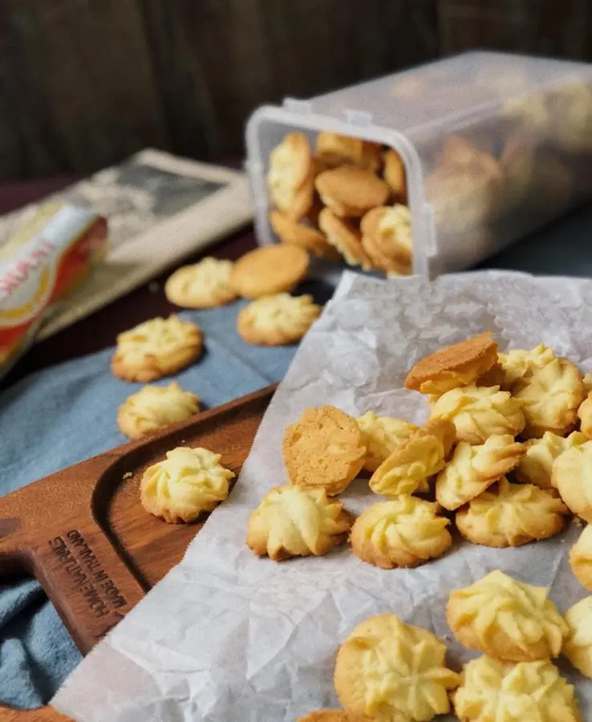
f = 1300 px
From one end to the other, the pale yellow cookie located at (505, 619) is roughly 4.0 cm.
